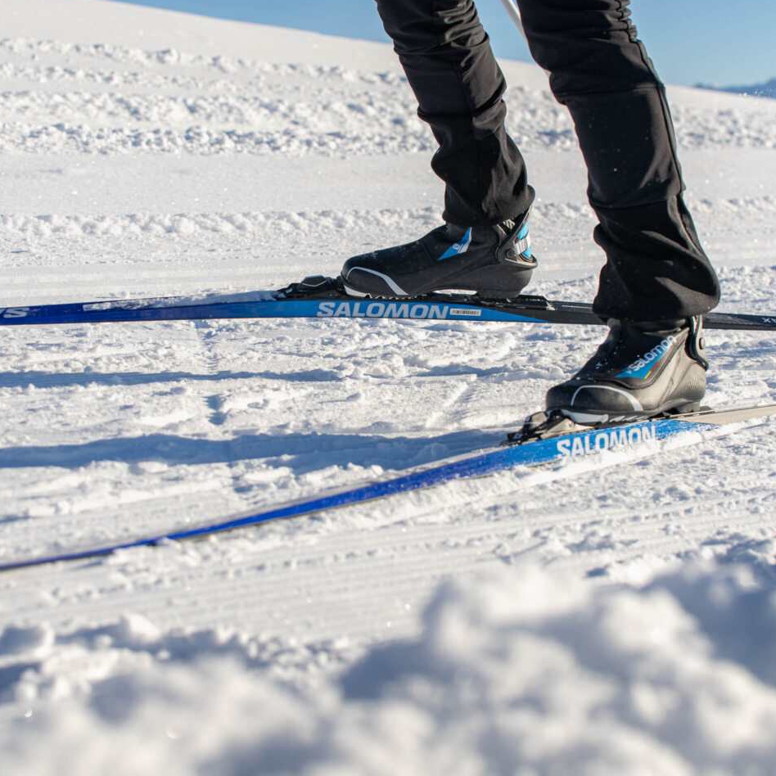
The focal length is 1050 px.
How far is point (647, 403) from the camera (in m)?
1.255
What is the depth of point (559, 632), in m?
0.842
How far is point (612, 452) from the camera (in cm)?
123.9
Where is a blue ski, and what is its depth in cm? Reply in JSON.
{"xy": [243, 304], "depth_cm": 152.6}
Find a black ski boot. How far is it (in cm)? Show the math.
Pixel: (447, 264)
Edge pixels: (339, 278), (530, 253)
Size in pixels = √((530 − 339)² + (278 − 253)²) = 193 px
Actual size ≈ 29.7 cm
Depth = focal length × actual size / size in pixels = 1050 × 29.7 / 193 = 161.6 cm
